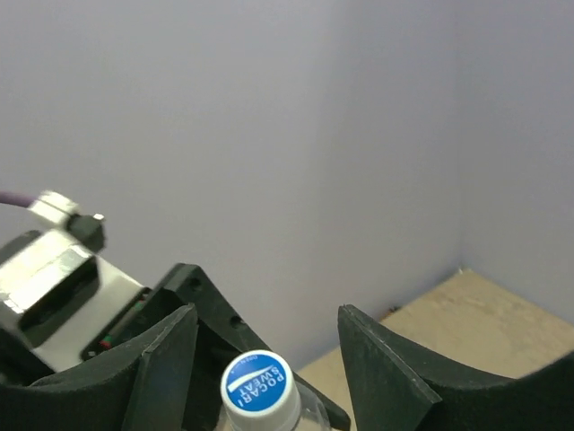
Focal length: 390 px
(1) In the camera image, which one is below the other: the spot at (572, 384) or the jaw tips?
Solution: the spot at (572, 384)
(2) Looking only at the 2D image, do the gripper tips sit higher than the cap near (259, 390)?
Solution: yes
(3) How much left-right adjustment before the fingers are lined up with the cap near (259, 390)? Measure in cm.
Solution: left: 0.3 cm
